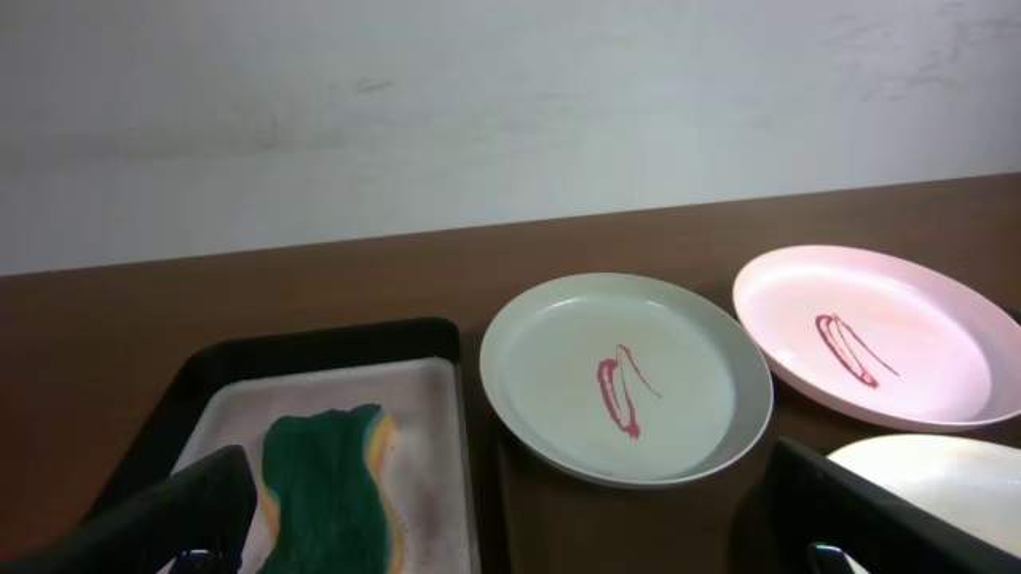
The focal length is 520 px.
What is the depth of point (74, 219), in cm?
57.4
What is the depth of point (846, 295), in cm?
41.8
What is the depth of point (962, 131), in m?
0.671
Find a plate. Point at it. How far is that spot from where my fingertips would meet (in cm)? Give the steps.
Where the fingertips would meet: pixel (506, 471), depth ≈ 9.5 cm
Plate: pixel (629, 385), depth ≈ 34.9 cm
Forward = object depth - fingertip depth = 34.9 - 9.5 = 25.4 cm
Right of the fingertips ≈ 8.0 cm
Down from the fingertips ≈ 3.1 cm
Straight-line distance = sqrt(forward^2 + right^2 + down^2) = sqrt(25.4^2 + 8.0^2 + 3.1^2) = 26.8 cm
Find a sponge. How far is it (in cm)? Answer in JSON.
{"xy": [335, 528], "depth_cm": 24.4}
